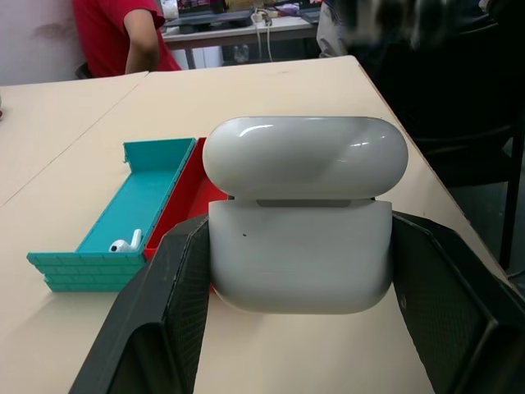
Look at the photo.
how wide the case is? 5.0 centimetres.
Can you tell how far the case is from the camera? 8.5 centimetres.
